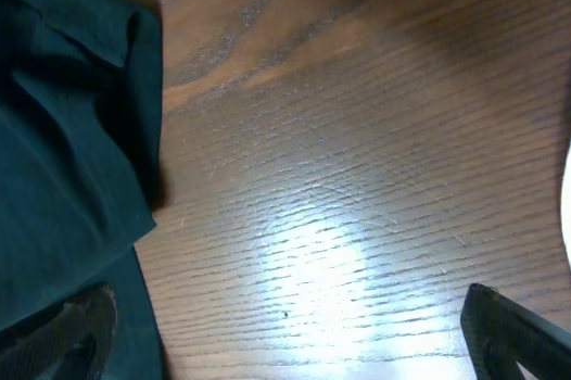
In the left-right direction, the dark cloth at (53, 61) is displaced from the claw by 5 inches to the left.
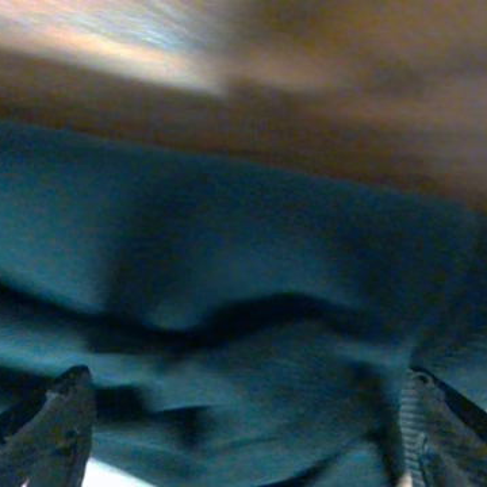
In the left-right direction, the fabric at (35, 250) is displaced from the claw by 2 inches to the left.
